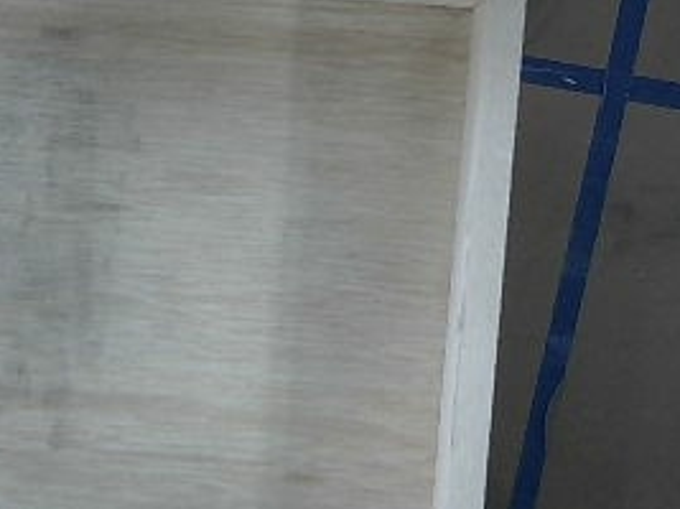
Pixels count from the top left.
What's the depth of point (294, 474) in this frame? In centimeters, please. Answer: 34.9
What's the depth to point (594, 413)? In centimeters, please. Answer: 46.5
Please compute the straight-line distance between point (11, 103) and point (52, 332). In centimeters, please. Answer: 6.6
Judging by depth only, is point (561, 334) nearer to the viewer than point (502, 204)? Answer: no
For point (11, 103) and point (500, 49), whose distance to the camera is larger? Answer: point (11, 103)
